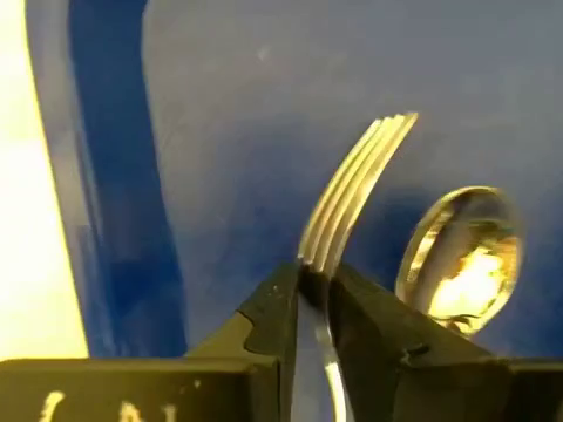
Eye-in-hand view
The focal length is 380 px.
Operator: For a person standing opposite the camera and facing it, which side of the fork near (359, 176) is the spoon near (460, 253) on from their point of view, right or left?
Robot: left
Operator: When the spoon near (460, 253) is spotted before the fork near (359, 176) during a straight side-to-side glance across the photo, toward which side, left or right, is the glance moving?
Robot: left
